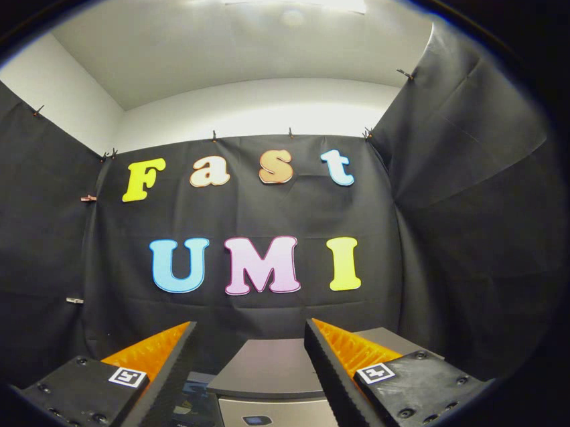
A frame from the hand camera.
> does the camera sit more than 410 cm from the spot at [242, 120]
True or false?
False
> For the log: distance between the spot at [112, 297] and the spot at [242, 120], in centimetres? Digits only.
180.1
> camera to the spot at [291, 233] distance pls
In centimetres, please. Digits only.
110.7
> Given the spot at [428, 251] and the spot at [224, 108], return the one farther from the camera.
spot at [224, 108]
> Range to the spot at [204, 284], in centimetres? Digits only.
94.4
